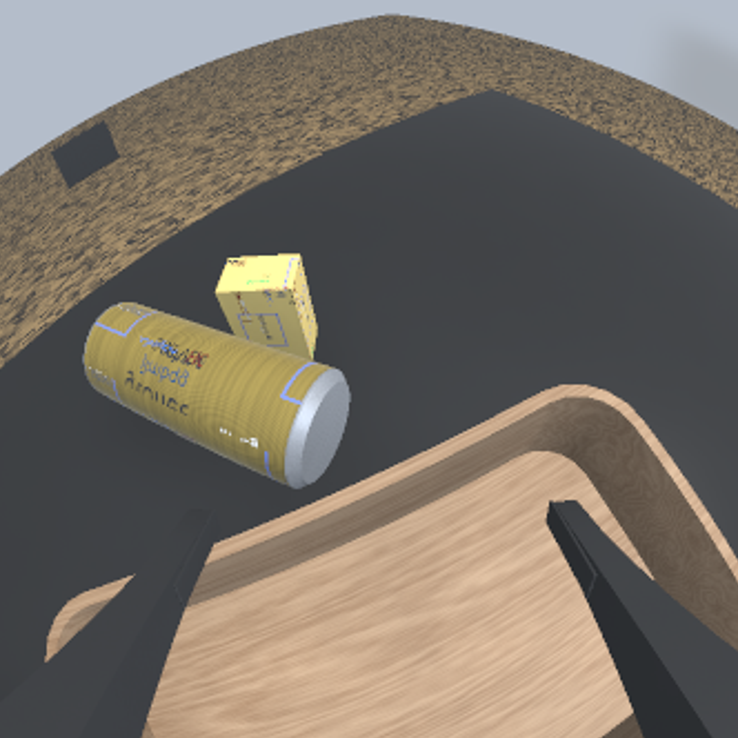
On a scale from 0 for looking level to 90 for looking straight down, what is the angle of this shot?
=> 56°.
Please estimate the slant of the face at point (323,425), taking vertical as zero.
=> 0°.
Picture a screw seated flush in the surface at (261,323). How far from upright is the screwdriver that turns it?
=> 90°.
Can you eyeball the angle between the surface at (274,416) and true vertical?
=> 66°.
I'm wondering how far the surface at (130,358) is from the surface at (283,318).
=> 3.0 inches.
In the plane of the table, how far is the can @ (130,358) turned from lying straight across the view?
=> 23°.
